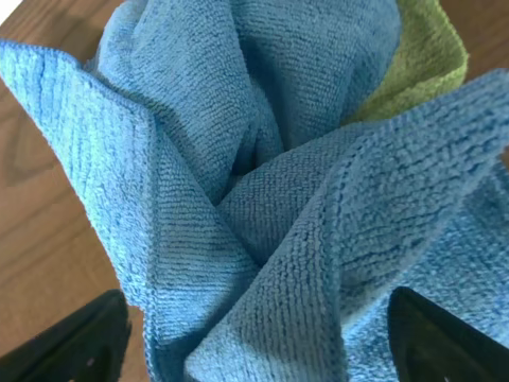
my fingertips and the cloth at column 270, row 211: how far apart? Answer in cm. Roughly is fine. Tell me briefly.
That's about 3 cm.
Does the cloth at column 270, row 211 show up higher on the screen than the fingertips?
Yes.
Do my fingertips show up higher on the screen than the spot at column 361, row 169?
No.
